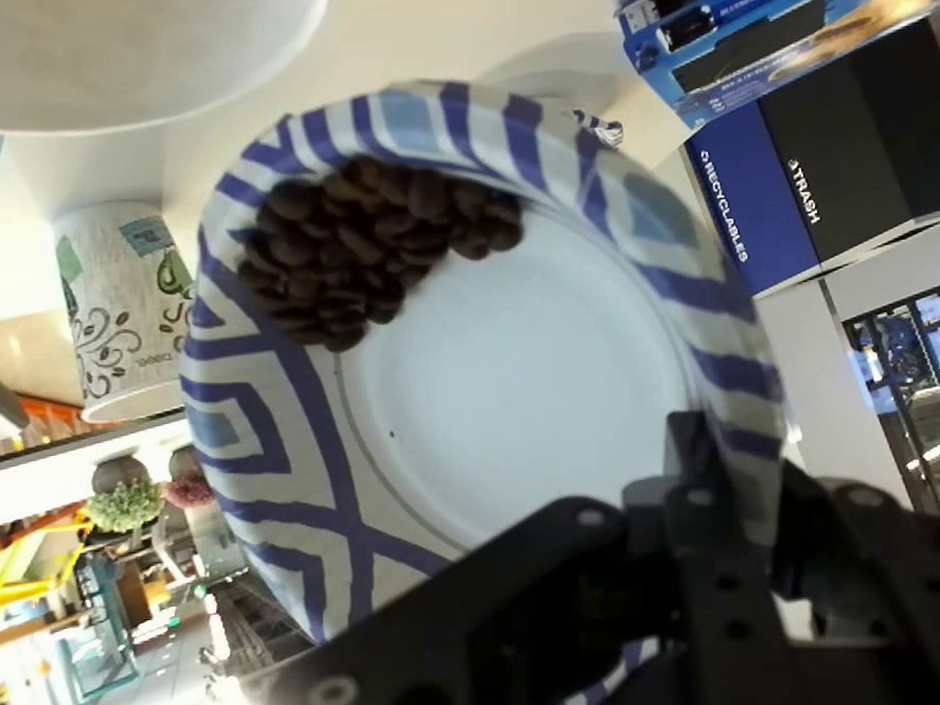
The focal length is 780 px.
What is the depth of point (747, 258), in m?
2.638
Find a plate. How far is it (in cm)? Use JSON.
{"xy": [388, 448], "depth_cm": 22.2}
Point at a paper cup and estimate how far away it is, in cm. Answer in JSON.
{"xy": [124, 274], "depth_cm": 44.2}
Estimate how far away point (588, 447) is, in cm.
19.8
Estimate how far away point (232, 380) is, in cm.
20.4
